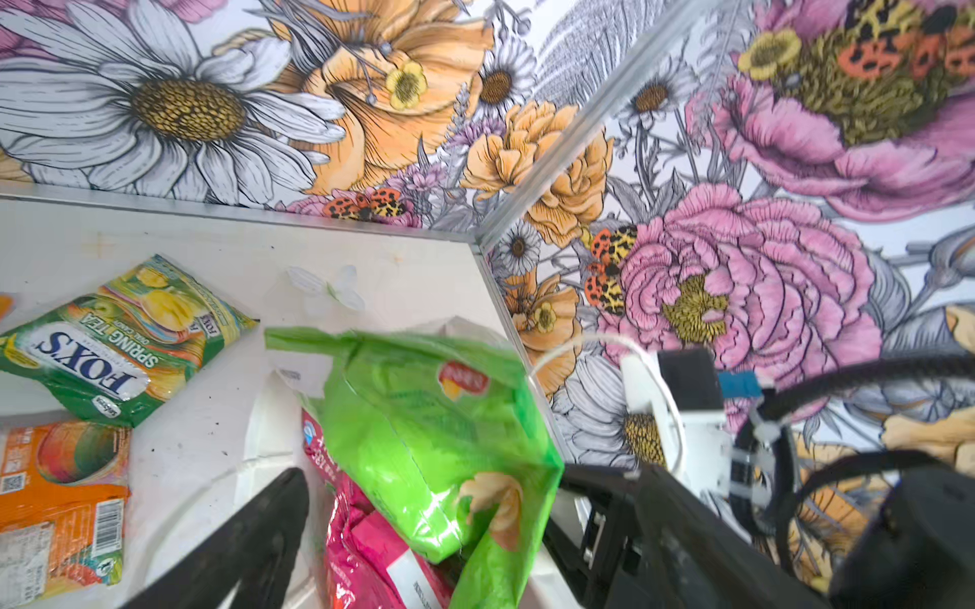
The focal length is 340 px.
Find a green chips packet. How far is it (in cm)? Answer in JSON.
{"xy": [117, 349], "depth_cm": 33.6}
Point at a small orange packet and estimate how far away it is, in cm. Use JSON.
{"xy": [69, 445], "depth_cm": 28.5}
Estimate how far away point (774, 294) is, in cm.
46.8
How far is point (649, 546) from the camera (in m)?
0.094
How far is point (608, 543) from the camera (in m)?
0.182
